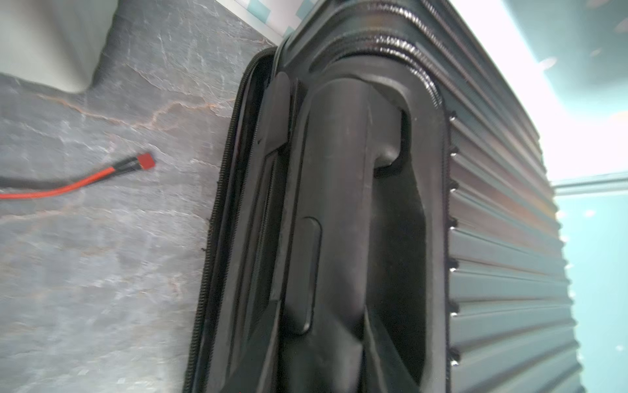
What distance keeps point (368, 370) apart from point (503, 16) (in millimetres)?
400

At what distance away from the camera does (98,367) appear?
0.18m

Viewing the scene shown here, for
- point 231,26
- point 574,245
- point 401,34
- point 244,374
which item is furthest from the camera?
point 574,245

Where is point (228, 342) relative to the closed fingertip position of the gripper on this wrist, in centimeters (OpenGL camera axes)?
(-4.9, -2.8, -2.7)

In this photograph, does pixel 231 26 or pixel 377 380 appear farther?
pixel 231 26

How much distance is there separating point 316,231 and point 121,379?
24.0 cm

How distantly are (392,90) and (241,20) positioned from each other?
0.930 ft

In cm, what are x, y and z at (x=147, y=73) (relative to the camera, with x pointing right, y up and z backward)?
(-17.6, 11.5, -22.8)

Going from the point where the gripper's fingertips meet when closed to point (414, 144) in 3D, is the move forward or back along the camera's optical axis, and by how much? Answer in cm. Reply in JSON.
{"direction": "forward", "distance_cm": 1.8}

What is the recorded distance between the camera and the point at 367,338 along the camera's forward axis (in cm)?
7.9

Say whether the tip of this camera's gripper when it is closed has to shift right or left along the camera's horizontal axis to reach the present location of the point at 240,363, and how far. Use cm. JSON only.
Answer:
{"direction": "left", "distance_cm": 2.3}

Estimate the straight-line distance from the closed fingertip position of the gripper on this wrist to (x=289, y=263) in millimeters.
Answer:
24

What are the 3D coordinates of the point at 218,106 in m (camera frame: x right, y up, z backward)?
(-0.117, 0.096, -0.264)

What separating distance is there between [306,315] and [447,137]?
0.389 feet

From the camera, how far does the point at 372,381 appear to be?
66mm

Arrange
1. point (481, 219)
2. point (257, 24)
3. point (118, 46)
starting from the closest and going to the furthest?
point (481, 219) < point (118, 46) < point (257, 24)

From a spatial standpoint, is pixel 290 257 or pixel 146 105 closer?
pixel 290 257

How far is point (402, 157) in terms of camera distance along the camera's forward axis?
114 mm

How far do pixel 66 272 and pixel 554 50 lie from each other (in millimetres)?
599

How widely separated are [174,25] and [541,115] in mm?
592

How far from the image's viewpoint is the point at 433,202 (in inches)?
4.34

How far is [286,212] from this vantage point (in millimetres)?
105

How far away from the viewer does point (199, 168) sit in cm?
24.4

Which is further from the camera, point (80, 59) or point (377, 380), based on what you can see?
point (80, 59)

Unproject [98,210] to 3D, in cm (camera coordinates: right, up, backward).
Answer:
(-19.4, -1.5, -19.6)

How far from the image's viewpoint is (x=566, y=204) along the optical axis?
1.919ft

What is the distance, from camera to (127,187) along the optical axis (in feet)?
0.68
